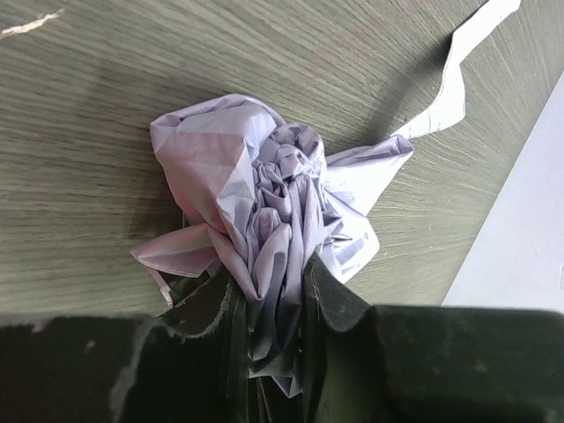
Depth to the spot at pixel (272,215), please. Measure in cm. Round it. 11 cm.
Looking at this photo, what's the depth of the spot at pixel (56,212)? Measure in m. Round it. 0.11 m.
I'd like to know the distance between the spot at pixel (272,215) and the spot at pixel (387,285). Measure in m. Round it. 0.30 m.
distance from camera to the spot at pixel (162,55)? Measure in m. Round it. 0.12 m.
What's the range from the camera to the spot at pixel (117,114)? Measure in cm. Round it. 11 cm.
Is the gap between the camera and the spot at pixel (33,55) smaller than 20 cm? Yes.
